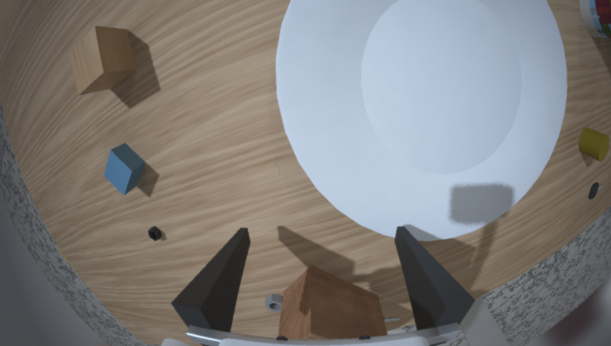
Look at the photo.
How much farther into the scene does the block @ 329,308 lie than the plate @ 421,88?
Answer:
0.031 m.
Say the depth of point 536,108.
Answer:
0.137 m from the camera.
I want to know how far the key @ 594,190 is from the camera.
Answer:
Looks like 0.168 m.
please estimate depth for the nut @ 274,299
Answer:
About 0.229 m from the camera.
What's the distance from my viewpoint to point 353,315?
Answer:
Estimated at 0.185 m.
